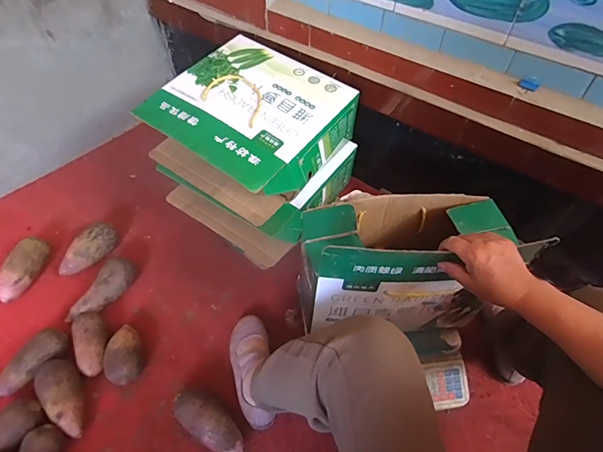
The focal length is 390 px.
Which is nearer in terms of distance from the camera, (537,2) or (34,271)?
(537,2)

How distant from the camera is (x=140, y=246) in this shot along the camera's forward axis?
1054mm

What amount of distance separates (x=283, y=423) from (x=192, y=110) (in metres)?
0.657

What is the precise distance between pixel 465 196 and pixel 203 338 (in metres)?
0.645

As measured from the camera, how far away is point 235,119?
0.789 metres

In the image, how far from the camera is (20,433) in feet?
2.295

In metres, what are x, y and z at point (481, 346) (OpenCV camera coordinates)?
(0.400, 0.268, 0.864)

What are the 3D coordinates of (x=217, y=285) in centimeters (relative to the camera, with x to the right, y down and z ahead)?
(-21.3, 14.9, 98.3)

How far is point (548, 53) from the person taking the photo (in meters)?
0.729

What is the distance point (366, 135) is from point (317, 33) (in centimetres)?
28.6

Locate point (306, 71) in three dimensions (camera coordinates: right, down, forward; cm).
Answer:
(1.1, -34.5, 87.1)

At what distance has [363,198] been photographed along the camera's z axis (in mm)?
700

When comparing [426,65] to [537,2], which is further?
[426,65]

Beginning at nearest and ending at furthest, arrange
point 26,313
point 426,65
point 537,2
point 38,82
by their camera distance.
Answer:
point 537,2, point 426,65, point 26,313, point 38,82

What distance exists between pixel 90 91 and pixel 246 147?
727 millimetres

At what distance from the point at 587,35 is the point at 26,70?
1.253m

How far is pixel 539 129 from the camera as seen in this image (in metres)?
0.763

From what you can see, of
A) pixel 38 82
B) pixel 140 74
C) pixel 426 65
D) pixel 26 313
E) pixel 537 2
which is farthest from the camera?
pixel 140 74

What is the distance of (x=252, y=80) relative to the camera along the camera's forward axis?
0.847m

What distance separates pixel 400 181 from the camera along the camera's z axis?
110.2 cm

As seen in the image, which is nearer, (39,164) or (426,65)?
(426,65)

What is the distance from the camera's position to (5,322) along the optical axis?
0.914 m

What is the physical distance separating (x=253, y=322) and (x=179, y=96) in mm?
518
